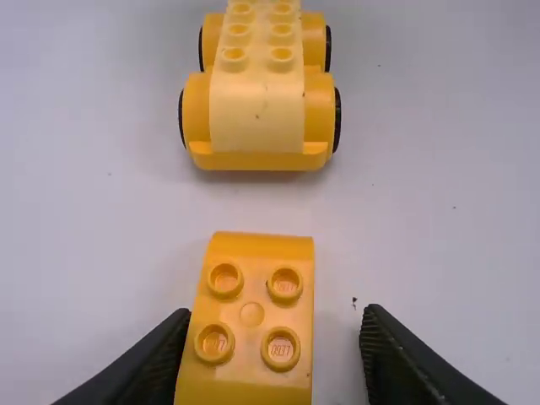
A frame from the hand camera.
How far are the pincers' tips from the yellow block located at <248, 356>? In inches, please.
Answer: 0.7
